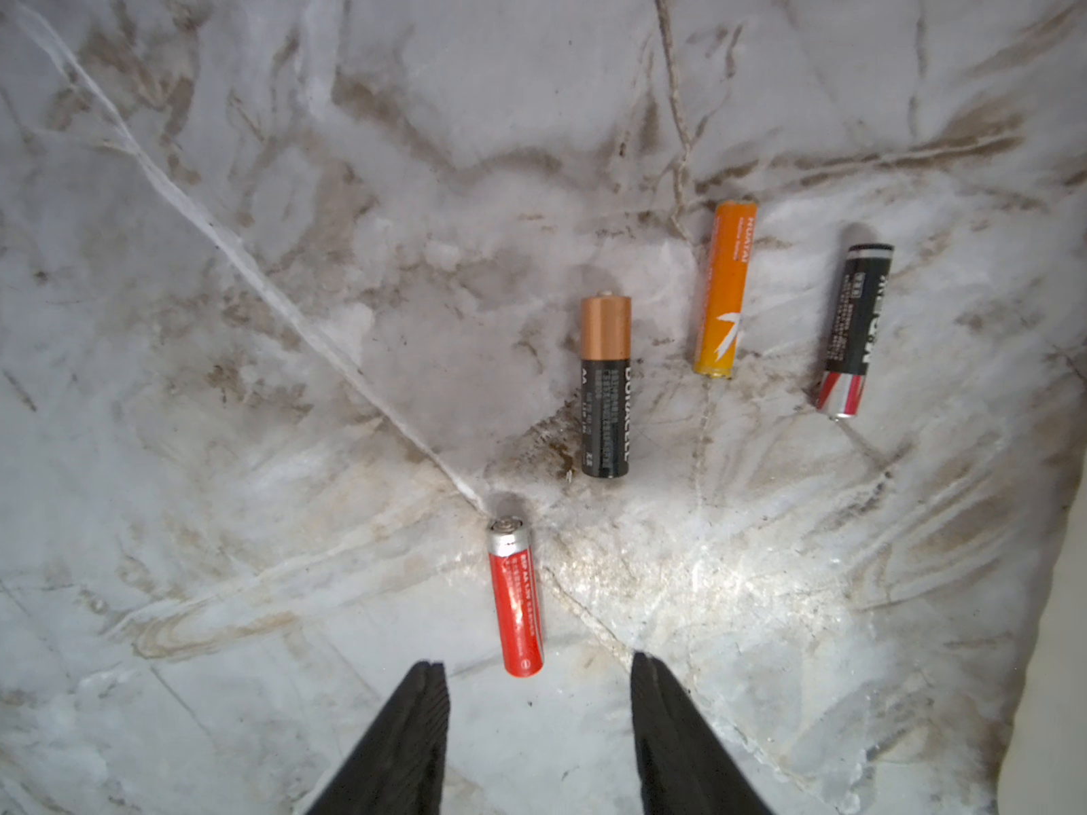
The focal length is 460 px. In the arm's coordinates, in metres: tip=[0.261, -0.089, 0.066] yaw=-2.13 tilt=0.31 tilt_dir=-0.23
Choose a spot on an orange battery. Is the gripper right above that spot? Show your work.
Orange battery: pixel (736, 213)
Spot straight below the gripper: (560, 552)
Offset right in the picture ≈ 0.047 m
Offset up in the picture ≈ 0.096 m
Picture right, in the arm's axes = (cos(yaw), sin(yaw)) = (cos(-2.13), sin(-2.13)) = (-0.531, -0.848)
Picture up, in the arm's axes = (-sin(yaw), cos(yaw)) = (0.848, -0.531)
Move = offset right * picture right + offset up * picture up = 0.047 * (-0.531, -0.848) + 0.096 * (0.848, -0.531) = (0.056, -0.091) m
Goal = tip + move = (0.261, -0.089) + (0.056, -0.091) = (0.317, -0.180) m
Distance to move = sqrt(0.056^2 + (-0.091)^2) = 0.107 m
Lined up (within 0.02 m)? 0.107 >= 0.02, so no
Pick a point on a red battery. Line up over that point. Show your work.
Red battery: pixel (505, 536)
Spot straight below the gripper: (560, 552)
Offset right in the picture ≈ -0.017 m
Offset up in the picture ≈ 0.008 m
Picture right, in the arm's axes = (cos(yaw), sin(yaw)) = (cos(-2.13), sin(-2.13)) = (-0.531, -0.848)
Picture up, in the arm's axes = (-sin(yaw), cos(yaw)) = (0.848, -0.531)
Move = offset right * picture right + offset up * picture up = -0.017 * (-0.531, -0.848) + 0.008 * (0.848, -0.531) = (0.016, 0.010) m
Goal = tip + move = (0.261, -0.089) + (0.016, 0.010) = (0.277, -0.079) m
Distance to move = sqrt(0.016^2 + 0.010^2) = 0.019 m
Lined up before moving (within 0.02 m)? 0.019 < 0.02, so yes
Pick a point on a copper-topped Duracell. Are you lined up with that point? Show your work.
Copper-topped Duracell: pixel (605, 312)
Spot straight below the gripper: (560, 552)
Offset right in the picture ≈ 0.013 m
Offset up in the picture ≈ 0.073 m
Picture right, in the arm's axes = (cos(yaw), sin(yaw)) = (cos(-2.13), sin(-2.13)) = (-0.531, -0.848)
Picture up, in the arm's axes = (-sin(yaw), cos(yaw)) = (0.848, -0.531)
Move = offset right * picture right + offset up * picture up = 0.013 * (-0.531, -0.848) + 0.073 * (0.848, -0.531) = (0.055, -0.050) m
Goal = tip + move = (0.261, -0.089) + (0.055, -0.050) = (0.316, -0.139) m
Distance to move = sqrt(0.055^2 + (-0.050)^2) = 0.074 m
Lined up (within 0.02 m)? 0.074 >= 0.02, so no
